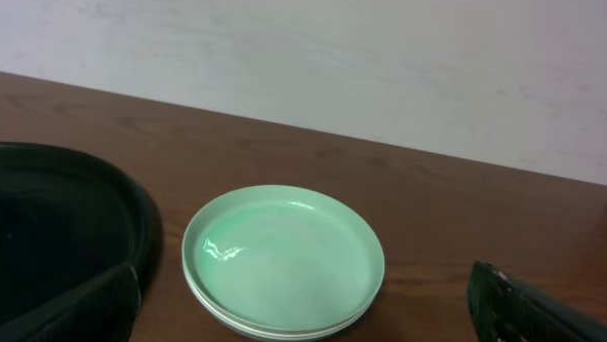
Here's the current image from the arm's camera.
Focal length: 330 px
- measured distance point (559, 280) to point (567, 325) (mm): 402
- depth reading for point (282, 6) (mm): 522
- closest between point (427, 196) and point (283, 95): point (427, 196)
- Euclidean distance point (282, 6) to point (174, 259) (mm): 411
